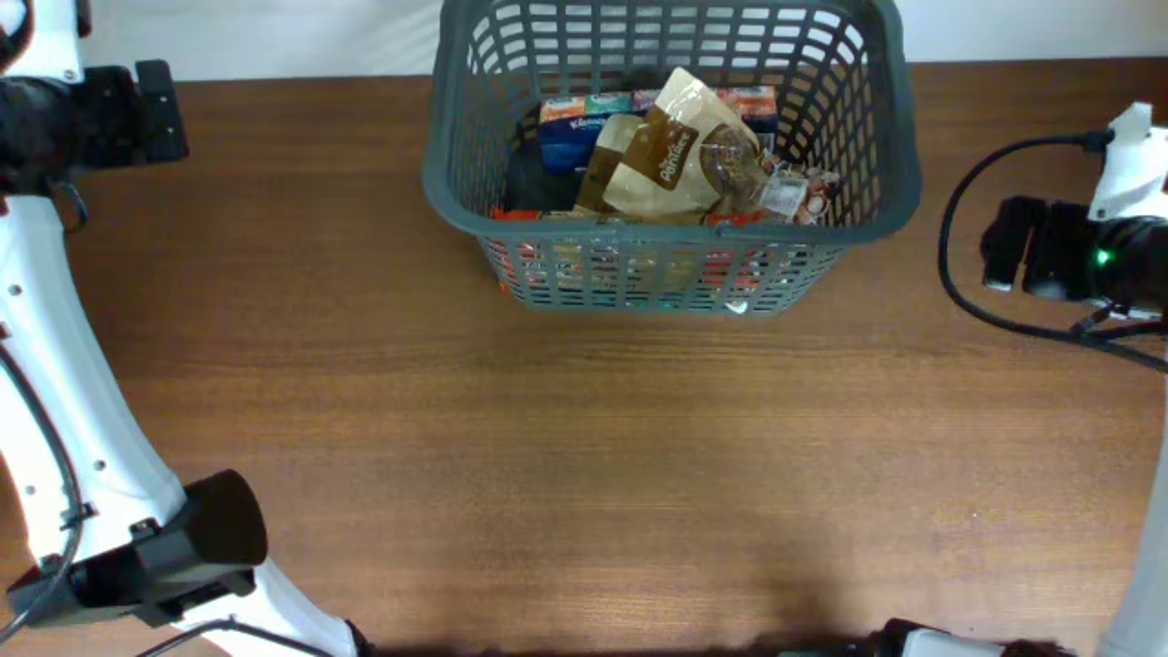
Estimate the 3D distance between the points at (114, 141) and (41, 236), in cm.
17.3
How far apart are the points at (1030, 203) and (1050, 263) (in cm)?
4.6
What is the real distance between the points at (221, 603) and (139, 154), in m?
0.30
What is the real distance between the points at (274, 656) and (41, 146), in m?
0.37
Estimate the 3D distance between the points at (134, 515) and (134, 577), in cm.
8.3
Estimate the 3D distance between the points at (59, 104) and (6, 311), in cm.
17.2
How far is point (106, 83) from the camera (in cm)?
55.0
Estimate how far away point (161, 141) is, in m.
0.58
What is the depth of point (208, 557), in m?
0.44
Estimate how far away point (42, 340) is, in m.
0.40
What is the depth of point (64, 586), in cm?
41.6
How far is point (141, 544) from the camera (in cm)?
42.0
